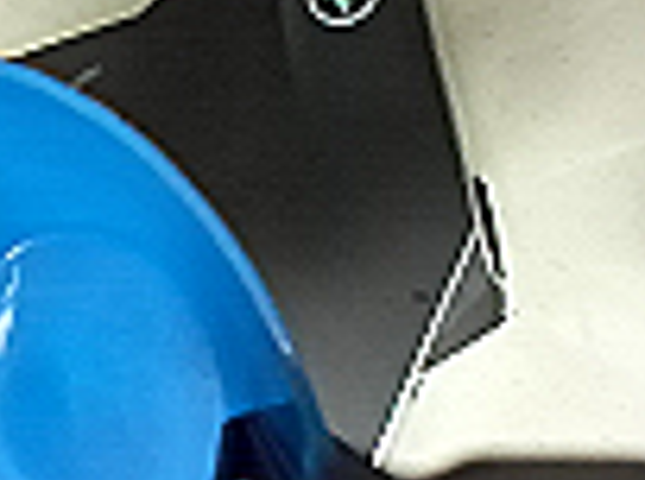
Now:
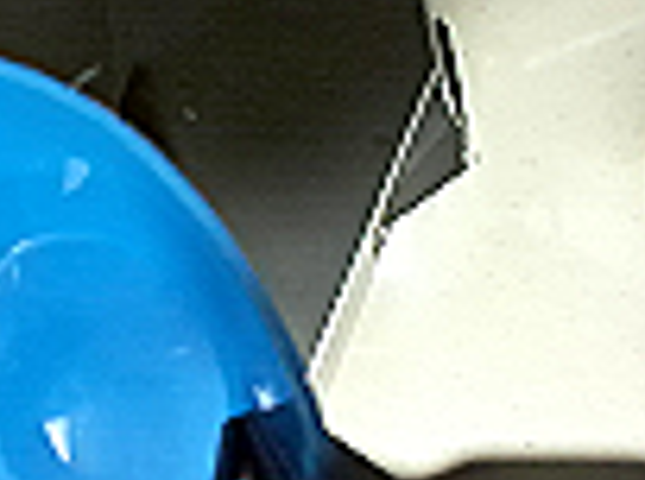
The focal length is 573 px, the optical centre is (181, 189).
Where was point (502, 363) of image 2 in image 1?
out of view
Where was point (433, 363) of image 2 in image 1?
out of view
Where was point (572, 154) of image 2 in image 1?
[601, 262]
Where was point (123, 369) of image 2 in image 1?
out of view
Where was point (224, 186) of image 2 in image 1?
hidden
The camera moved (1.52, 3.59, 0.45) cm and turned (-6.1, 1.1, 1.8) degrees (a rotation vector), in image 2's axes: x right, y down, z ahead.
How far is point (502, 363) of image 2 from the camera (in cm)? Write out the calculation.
Same point in image 1: out of view, so can't triangulate
Depth by eye ≈ 64.9 cm
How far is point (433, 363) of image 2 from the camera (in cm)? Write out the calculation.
Same point in image 1: out of view, so can't triangulate
Depth by eye ≈ 67.3 cm
